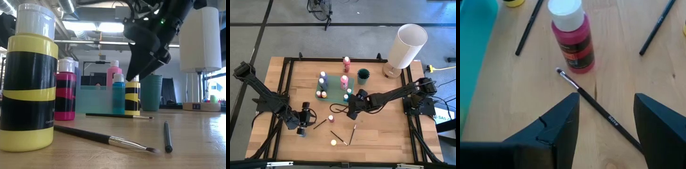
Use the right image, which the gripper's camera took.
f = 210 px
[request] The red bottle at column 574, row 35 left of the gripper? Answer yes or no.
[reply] Yes.
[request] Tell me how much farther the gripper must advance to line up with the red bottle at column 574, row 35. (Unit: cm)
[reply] 8.0 centimetres along the approach axis.
